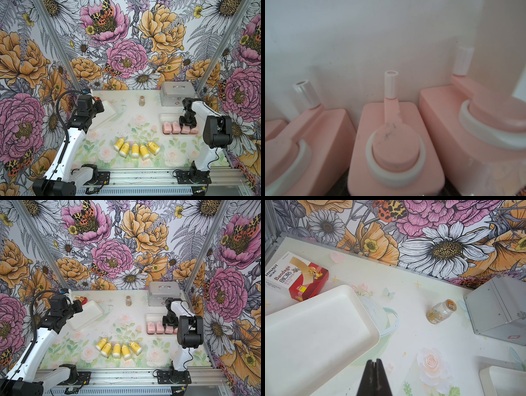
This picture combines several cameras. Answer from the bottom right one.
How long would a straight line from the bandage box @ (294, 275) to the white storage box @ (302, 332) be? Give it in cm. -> roughly 14.5 cm
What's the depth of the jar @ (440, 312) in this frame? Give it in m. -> roughly 0.443 m
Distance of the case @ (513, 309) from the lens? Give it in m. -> roughly 0.415 m
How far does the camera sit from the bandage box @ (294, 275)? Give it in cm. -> roughly 37.5 cm
